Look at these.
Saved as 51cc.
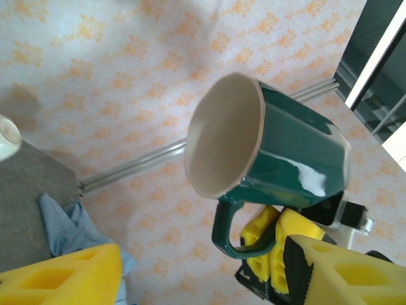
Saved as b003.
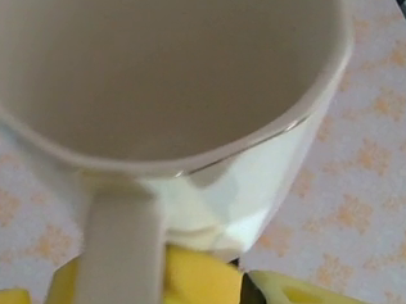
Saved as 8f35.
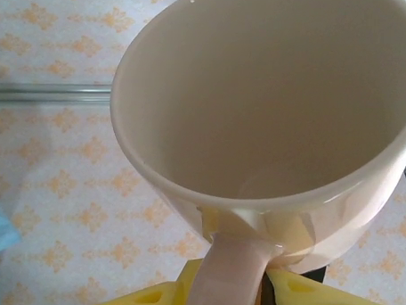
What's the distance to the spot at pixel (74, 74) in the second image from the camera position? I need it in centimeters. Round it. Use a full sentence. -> Measured from the camera, the spot at pixel (74, 74) in the second image is 15 cm away.
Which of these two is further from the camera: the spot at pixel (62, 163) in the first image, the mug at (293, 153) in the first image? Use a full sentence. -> Between the spot at pixel (62, 163) in the first image and the mug at (293, 153) in the first image, the more distant from the lens is the spot at pixel (62, 163) in the first image.
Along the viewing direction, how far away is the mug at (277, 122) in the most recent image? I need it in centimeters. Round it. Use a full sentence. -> The camera sees the mug at (277, 122) in the most recent image at a depth of 15 cm.
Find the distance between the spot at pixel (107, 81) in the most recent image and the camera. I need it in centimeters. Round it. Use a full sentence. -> As far as I can tell, the spot at pixel (107, 81) in the most recent image is 77 cm from the camera.
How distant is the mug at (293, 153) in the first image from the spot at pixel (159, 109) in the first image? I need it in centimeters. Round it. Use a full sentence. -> The mug at (293, 153) in the first image lies at a distance from the spot at pixel (159, 109) in the first image of about 61 cm.
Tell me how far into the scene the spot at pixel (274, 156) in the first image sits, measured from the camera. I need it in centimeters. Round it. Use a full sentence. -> From where the picture was taken, the spot at pixel (274, 156) in the first image is about 15 cm away.
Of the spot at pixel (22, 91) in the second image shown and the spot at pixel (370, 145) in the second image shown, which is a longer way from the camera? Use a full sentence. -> For the spot at pixel (22, 91) in the second image shown versus the spot at pixel (370, 145) in the second image shown, the deeper object is the spot at pixel (370, 145) in the second image shown.
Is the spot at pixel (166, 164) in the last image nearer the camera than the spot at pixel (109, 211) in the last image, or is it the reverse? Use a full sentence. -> The nearer to the camera, of the spot at pixel (166, 164) in the last image and the spot at pixel (109, 211) in the last image, is the spot at pixel (166, 164) in the last image.
